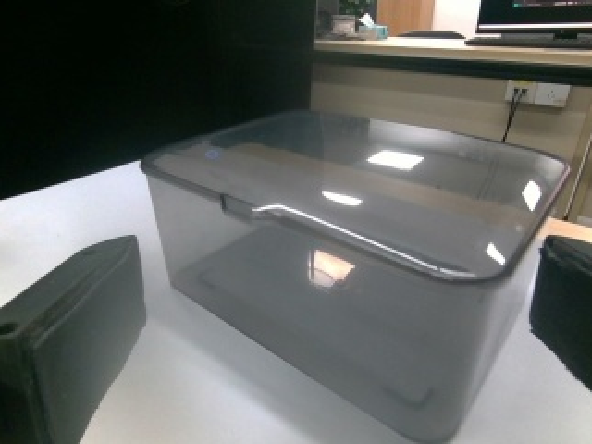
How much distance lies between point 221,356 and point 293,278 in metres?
0.079

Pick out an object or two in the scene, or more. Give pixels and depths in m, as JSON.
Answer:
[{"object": "box", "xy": [354, 269], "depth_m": 0.176}]

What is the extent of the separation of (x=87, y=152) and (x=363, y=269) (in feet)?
4.001

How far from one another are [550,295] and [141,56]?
1.461 m

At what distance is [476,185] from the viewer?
212 millimetres

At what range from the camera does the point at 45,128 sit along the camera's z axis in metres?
1.048

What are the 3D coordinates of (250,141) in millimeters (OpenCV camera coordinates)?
(-33, -58, 292)

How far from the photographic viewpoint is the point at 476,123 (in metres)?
1.373

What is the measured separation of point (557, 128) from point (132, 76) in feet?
4.454

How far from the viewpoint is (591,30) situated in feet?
4.484

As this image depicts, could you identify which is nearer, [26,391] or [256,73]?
[26,391]

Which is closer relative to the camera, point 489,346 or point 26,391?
point 26,391

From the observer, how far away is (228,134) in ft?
1.011

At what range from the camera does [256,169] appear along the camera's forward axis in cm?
24.1

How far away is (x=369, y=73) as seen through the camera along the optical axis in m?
1.552

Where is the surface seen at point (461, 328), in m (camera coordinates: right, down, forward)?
(0.067, 0.043, 0.160)

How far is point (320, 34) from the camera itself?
1940 mm

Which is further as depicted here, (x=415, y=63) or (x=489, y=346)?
(x=415, y=63)
